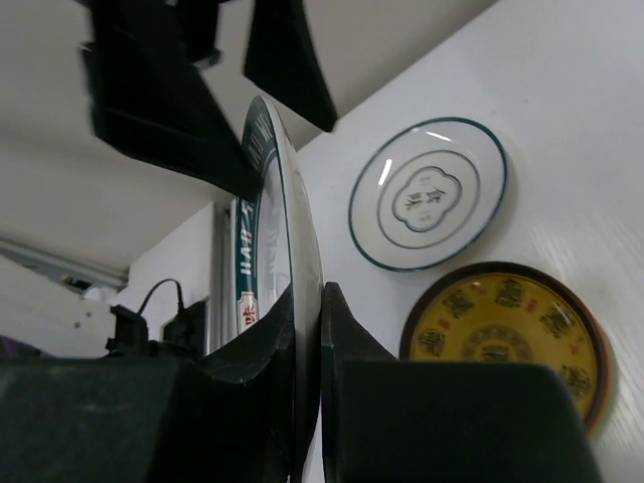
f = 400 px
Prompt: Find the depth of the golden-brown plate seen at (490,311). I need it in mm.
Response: 319 millimeters

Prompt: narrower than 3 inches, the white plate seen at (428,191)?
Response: no

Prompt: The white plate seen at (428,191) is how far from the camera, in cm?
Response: 42.8 centimeters

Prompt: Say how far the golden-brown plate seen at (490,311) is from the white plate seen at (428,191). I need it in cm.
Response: 15.7 centimeters

